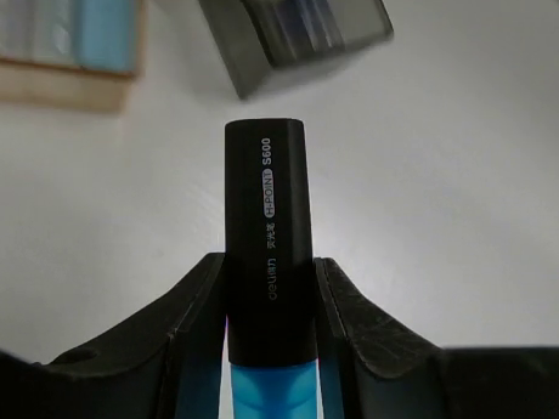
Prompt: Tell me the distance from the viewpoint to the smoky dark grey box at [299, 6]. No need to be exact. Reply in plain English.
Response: The camera depth at the smoky dark grey box at [299, 6] is 259 mm.

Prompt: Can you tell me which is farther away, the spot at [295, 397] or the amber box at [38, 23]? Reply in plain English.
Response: Of the spot at [295, 397] and the amber box at [38, 23], the one sitting further away is the amber box at [38, 23].

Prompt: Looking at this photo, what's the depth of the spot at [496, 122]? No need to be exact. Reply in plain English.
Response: The z-distance from the camera to the spot at [496, 122] is 372 mm.

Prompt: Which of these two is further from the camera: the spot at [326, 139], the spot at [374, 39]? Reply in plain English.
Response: Of the spot at [326, 139] and the spot at [374, 39], the camera is farther from the spot at [326, 139].

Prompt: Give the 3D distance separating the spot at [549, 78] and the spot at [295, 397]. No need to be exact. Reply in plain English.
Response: The Euclidean distance from the spot at [549, 78] to the spot at [295, 397] measures 394 mm.

